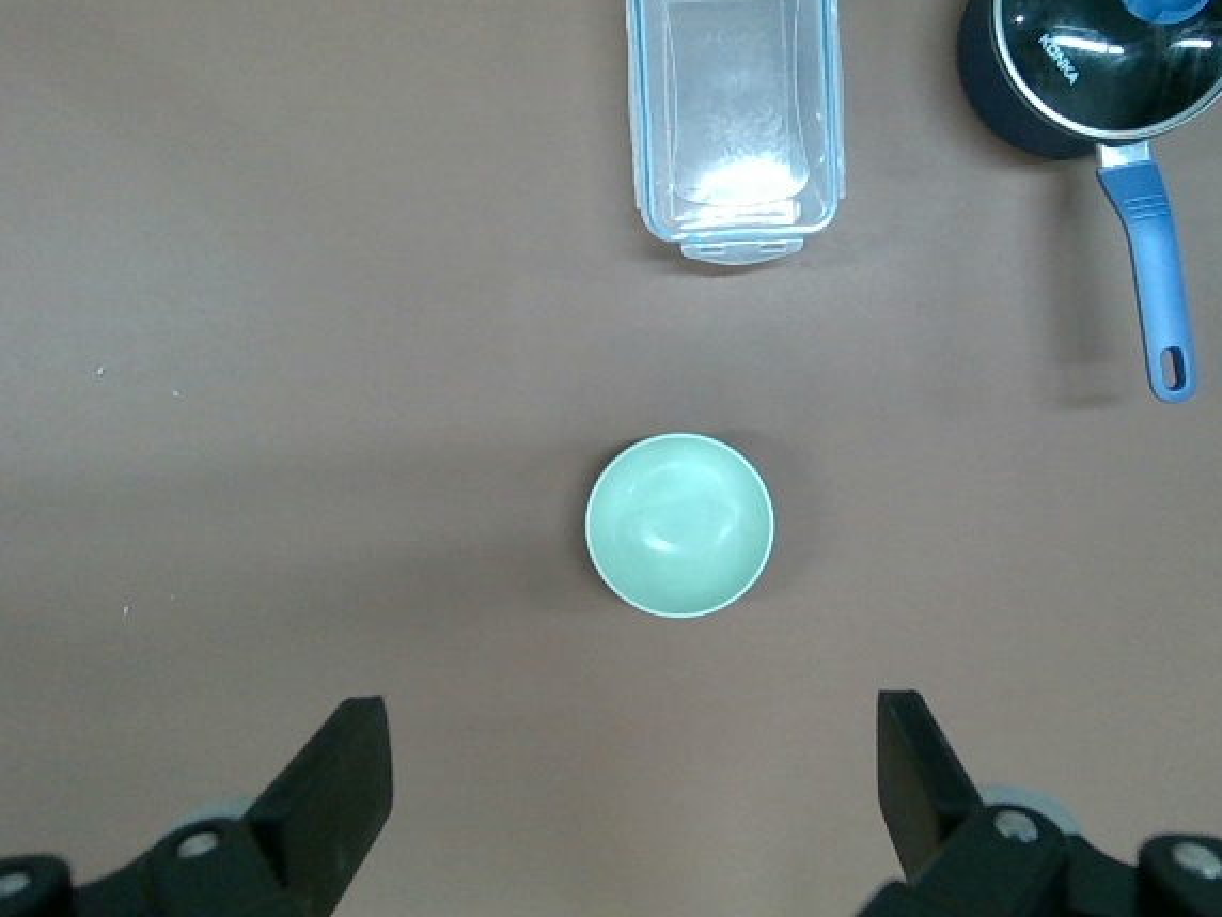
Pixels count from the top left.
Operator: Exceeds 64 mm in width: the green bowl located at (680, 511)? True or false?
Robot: True
